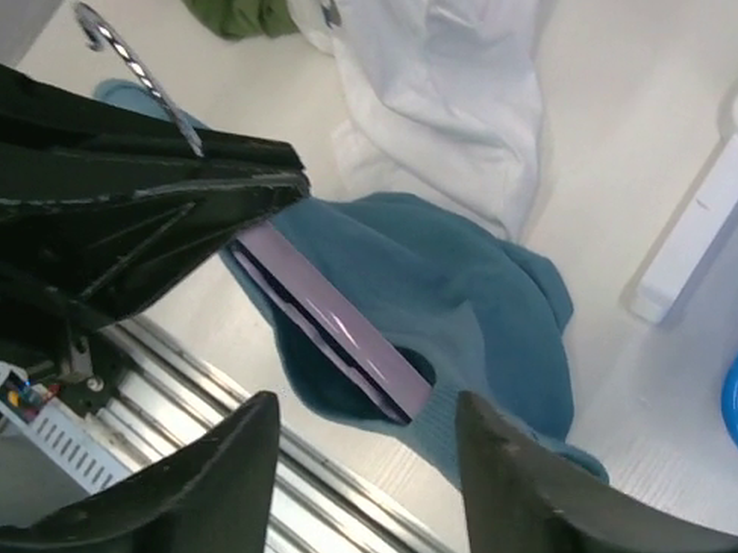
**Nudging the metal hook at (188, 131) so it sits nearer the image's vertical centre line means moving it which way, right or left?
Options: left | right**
right

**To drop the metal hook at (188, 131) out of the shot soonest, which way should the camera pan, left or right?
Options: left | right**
right

